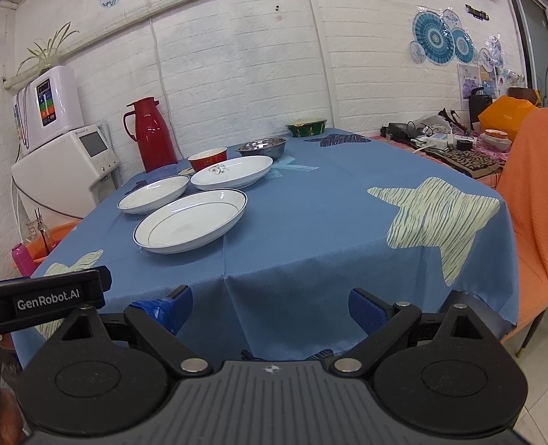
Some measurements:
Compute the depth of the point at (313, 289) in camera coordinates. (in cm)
27.9
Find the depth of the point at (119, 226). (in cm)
46.8
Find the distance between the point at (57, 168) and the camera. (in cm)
72.0
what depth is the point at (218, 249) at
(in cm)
32.0
